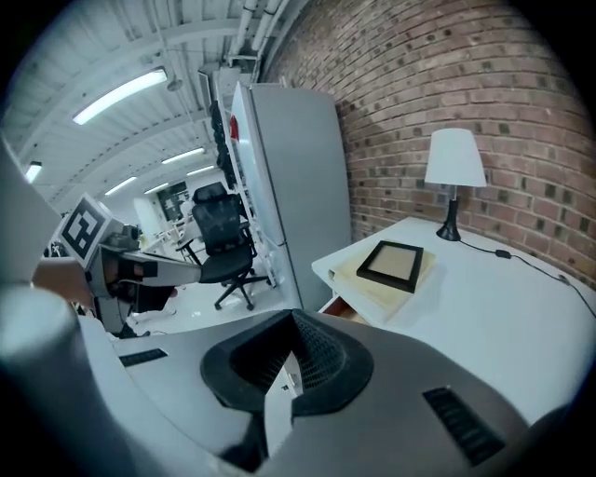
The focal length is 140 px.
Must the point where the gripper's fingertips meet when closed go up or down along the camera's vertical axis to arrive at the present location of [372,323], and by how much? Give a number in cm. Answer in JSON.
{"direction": "down", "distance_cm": 10.5}

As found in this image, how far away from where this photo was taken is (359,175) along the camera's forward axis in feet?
2.638

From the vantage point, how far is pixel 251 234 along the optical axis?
4.065 ft

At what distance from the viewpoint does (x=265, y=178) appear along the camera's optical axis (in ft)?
2.027

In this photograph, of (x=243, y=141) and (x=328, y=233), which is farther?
(x=328, y=233)

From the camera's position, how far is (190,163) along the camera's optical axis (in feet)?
11.704

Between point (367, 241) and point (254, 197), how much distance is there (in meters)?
0.730

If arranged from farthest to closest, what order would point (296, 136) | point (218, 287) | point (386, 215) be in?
point (218, 287) → point (386, 215) → point (296, 136)

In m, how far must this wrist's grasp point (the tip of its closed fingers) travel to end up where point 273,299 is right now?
1.320

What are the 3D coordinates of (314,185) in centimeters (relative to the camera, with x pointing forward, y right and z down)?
(74.3, 10.0, -29.1)

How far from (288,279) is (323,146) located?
81.4 cm

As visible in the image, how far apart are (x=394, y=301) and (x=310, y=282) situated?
77.2cm

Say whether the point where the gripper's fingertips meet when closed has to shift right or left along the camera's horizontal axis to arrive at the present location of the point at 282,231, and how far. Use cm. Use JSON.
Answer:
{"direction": "left", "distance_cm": 6.5}

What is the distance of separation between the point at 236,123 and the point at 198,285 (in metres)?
1.954

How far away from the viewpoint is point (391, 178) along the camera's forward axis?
62.5 cm

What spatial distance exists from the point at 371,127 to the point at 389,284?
32.33 inches

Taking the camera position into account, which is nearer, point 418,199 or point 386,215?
point 418,199

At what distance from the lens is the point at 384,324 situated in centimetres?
20.1

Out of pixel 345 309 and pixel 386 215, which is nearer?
pixel 345 309

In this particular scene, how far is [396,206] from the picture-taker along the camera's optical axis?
0.660 m

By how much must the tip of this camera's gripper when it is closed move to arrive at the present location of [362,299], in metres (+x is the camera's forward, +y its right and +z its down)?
(0.128, 0.130, 0.060)

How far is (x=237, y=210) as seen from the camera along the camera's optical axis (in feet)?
4.552

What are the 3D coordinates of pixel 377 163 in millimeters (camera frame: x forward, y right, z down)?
(663, 453, -418)

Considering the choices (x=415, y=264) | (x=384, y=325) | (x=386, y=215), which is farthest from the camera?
(x=386, y=215)

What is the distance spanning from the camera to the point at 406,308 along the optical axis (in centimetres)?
21.4

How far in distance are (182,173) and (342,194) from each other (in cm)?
520.1

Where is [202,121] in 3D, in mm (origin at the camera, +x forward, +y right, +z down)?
(2285, -2125, -2664)
